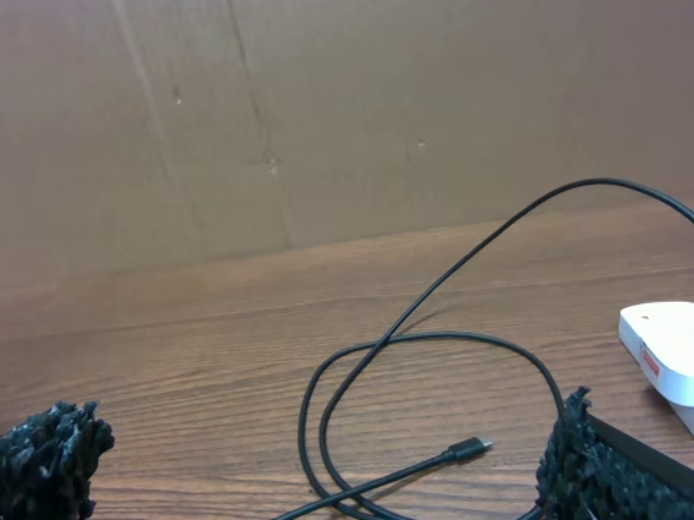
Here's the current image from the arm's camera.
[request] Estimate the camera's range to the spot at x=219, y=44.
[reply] 55.2 cm.
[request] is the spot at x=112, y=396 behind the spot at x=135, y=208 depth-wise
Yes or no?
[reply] No.
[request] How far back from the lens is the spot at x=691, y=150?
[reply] 55.1 cm.
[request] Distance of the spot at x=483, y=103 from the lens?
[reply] 55.2 cm.
